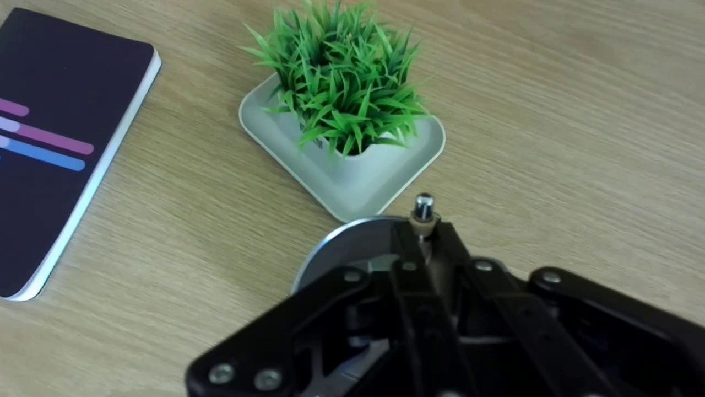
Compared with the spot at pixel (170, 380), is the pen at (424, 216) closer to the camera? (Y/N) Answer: Y
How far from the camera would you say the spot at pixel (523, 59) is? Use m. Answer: 0.339
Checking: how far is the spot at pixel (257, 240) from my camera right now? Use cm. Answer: 28.4
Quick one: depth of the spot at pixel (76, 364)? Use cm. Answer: 25.6
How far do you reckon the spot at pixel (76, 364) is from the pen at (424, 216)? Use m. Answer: 0.244
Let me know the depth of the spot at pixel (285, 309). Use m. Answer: 0.105
